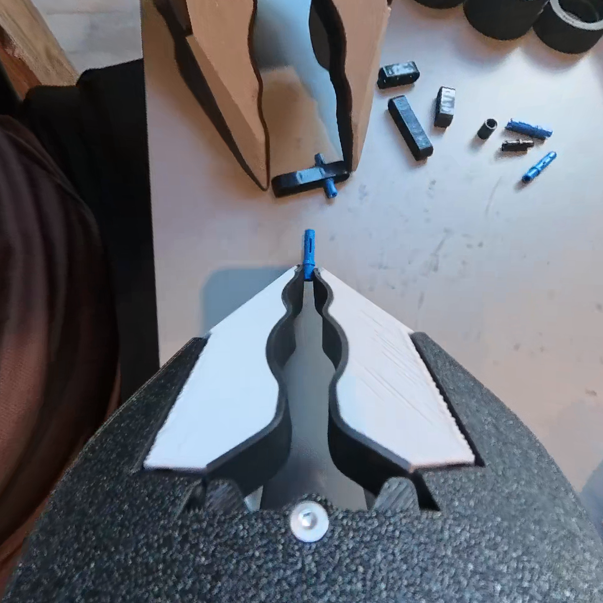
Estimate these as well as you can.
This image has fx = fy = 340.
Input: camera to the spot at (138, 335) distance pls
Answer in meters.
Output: 0.234 meters
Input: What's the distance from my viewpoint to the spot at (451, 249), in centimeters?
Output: 16.9 centimeters
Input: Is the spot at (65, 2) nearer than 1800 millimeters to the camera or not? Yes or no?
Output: yes
